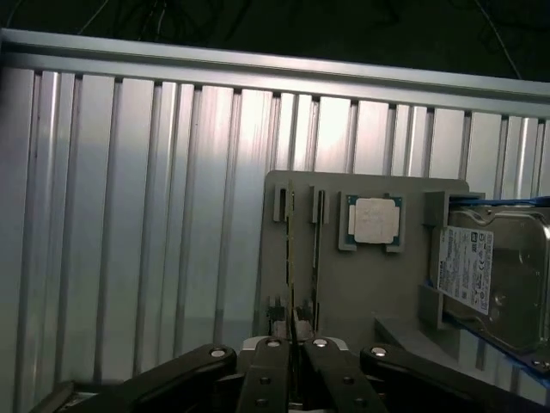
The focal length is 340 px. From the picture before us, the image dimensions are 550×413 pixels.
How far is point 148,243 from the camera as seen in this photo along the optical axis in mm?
334

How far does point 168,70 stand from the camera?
13.23 inches

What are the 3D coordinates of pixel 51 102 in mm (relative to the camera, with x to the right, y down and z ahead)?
(-221, -107, 331)

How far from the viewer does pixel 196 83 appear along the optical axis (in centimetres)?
33.9

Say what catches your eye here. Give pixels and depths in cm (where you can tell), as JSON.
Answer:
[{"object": "hard drive", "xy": [489, 275], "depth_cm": 24.3}, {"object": "ram", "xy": [292, 258]}, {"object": "square silver processor", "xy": [375, 221], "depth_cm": 32.1}]

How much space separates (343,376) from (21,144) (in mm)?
377

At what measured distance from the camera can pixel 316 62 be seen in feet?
1.11

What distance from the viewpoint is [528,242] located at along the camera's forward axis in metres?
0.21

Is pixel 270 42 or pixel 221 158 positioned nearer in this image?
pixel 221 158

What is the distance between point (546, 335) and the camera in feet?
0.64

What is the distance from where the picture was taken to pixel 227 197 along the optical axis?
0.34 m

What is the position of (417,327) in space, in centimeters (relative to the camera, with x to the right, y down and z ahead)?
(14.3, 11.6, 33.5)

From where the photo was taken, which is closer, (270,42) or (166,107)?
(166,107)

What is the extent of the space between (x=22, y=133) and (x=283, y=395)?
374mm

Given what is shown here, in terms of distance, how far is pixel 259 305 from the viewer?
1.102 ft

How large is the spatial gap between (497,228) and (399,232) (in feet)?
0.31

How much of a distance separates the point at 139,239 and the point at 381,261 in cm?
24.0

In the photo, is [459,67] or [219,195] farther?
[459,67]
